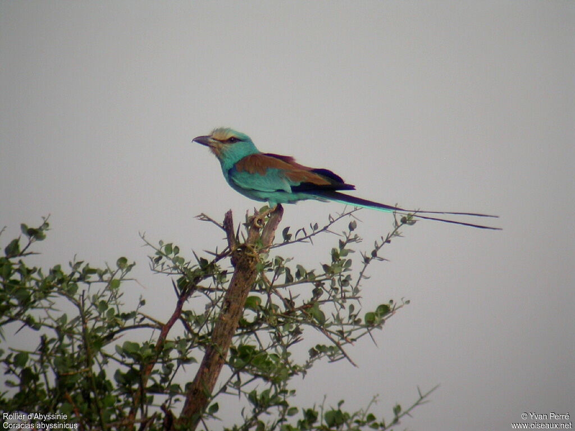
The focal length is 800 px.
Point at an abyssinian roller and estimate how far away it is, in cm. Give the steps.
Location: (292, 178)
Opposite edges: (193, 140), (497, 229)
Size in the image = sqrt((497 - 193)**2 + (229 - 140)**2) = 317 px
Real size ~ 41.0 cm
Distance from the camera = focal length * real size / size in the image = 800 * 41.0 / 317 = 103.5 cm
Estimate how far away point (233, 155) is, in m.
1.124
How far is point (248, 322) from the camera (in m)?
0.787
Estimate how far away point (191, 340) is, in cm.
74.0
